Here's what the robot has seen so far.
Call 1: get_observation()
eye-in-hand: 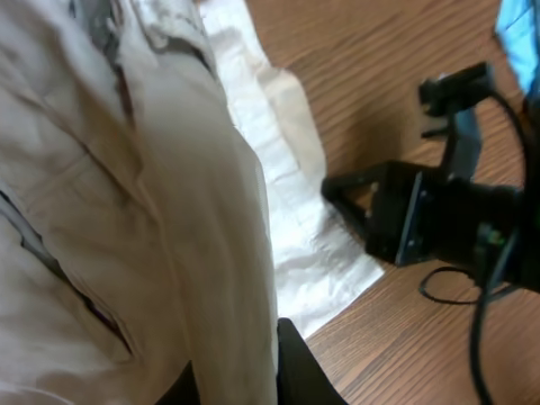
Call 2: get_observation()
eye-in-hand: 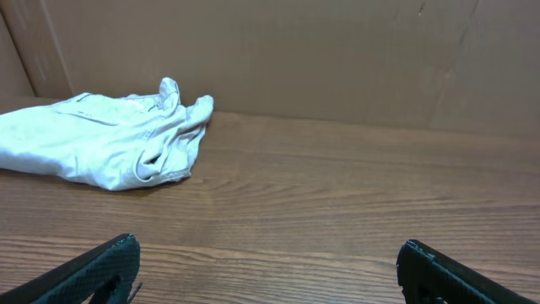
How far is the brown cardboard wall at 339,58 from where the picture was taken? about 55.6 centimeters
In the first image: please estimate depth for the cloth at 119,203 about 27.8 centimeters
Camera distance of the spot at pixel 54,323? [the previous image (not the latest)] about 27.1 centimeters
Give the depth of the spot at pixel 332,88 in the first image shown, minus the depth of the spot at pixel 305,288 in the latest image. 6.4 centimeters
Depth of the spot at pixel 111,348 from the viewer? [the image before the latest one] about 27.3 centimeters
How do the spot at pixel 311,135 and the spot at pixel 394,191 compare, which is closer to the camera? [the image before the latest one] the spot at pixel 394,191
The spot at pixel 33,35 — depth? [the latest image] about 54.7 centimeters
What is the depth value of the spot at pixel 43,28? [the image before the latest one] about 25.2 centimeters
